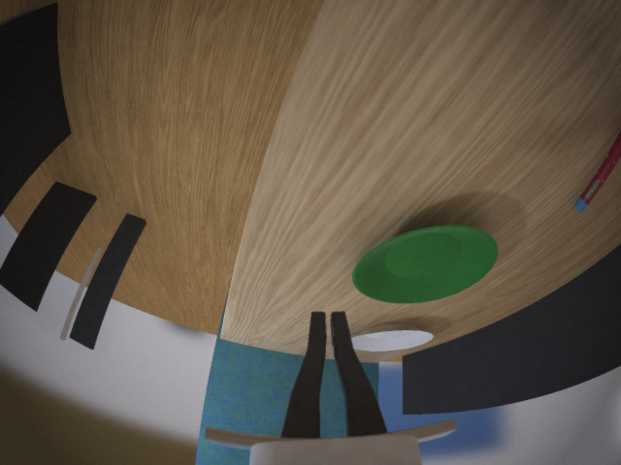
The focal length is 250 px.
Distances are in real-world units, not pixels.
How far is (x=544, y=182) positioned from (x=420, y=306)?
0.838 ft

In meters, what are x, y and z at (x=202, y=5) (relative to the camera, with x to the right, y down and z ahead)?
(-0.354, -0.745, 0.510)

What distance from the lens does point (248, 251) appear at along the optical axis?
25.3cm

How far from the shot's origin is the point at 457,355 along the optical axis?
2.003ft

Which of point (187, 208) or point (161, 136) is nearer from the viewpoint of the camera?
point (161, 136)

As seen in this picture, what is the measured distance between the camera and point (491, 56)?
0.277 feet

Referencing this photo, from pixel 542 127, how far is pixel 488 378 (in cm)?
68.1

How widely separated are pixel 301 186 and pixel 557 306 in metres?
0.652

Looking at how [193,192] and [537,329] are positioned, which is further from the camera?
[193,192]

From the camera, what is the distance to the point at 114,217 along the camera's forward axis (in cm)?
146.0

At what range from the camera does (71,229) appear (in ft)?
3.538

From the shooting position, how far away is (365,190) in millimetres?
175

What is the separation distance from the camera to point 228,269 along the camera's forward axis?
186.6cm

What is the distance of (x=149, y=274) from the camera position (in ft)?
7.183

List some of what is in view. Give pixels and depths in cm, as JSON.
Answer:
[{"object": "plate", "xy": [425, 264], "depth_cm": 24.0}]

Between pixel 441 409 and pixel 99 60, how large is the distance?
1849 mm

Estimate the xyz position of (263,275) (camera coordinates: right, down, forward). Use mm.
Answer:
(-57, 52, 293)

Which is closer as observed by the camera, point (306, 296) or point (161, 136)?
point (306, 296)
